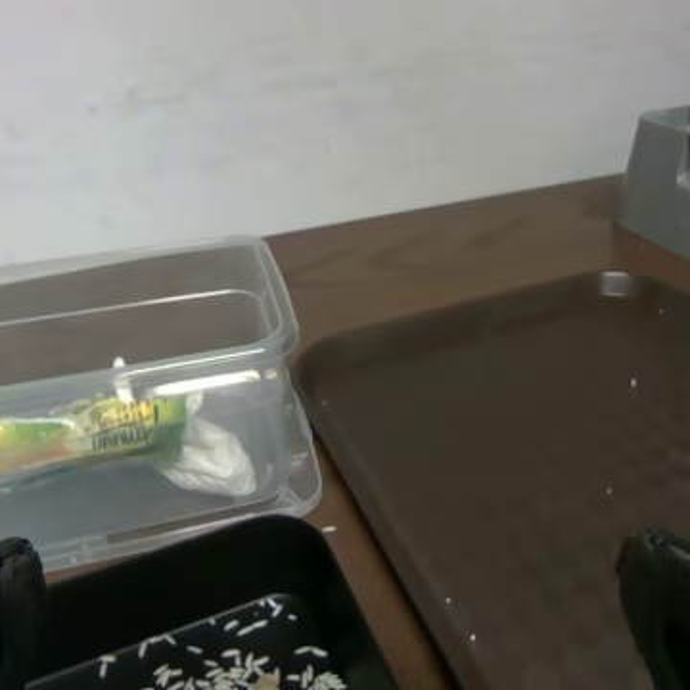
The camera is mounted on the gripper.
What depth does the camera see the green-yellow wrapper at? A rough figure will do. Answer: 333 mm
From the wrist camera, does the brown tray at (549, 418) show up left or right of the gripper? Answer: right
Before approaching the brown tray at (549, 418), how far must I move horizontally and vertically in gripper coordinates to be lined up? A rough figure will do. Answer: 130 mm right; 126 mm down
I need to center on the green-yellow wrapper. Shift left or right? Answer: left
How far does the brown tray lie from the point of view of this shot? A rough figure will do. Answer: 363 mm
